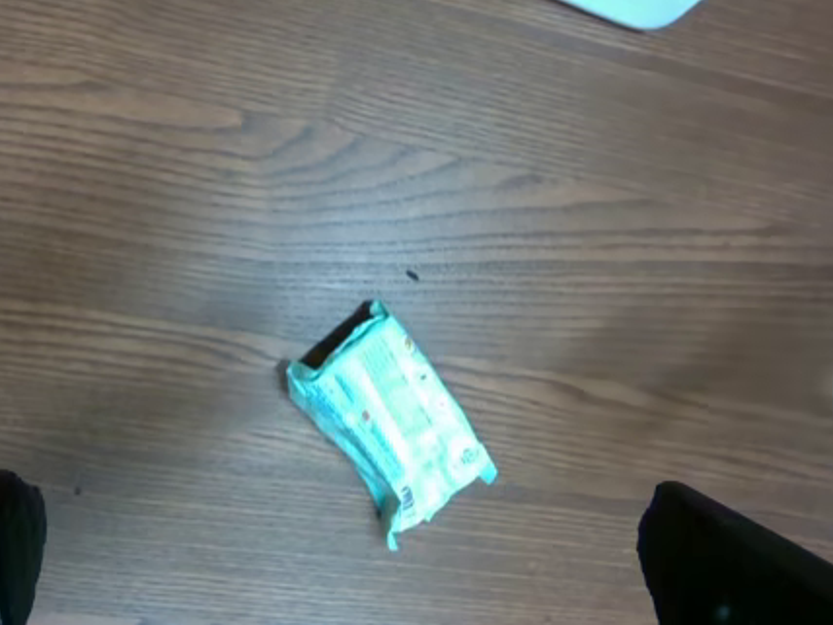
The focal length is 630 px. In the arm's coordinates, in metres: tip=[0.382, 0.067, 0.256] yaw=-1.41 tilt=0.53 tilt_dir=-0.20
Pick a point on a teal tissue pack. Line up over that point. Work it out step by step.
Teal tissue pack: pixel (366, 388)
Where the gripper would land: (240, 363)
Gap right in the picture ≈ 0.065 m
Gap up in the picture ≈ -0.012 m
Picture right, in the arm's axes = (cos(yaw), sin(yaw)) = (cos(-1.41), sin(-1.41)) = (0.160, -0.987)
Picture up, in the arm's axes = (-sin(yaw), cos(yaw)) = (0.987, 0.160)
Move = gap right · picture right + gap up · picture up = 0.065 · (0.160, -0.987) + (-0.012) · (0.987, 0.160) = (-0.001, -0.066) m
Goal = tip + move = (0.382, 0.067) + (-0.001, -0.066) = (0.381, 0.001) m
Length of the move = √((-0.001)² + (-0.066)²) = 0.066 m
Lined up to begin with (within 0.02 m)? 0.066 ≥ 0.02, so no
